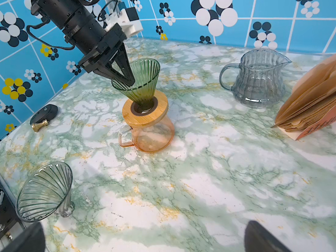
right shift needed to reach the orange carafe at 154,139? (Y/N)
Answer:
Y.
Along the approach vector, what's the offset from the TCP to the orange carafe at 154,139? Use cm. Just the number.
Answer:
34.8
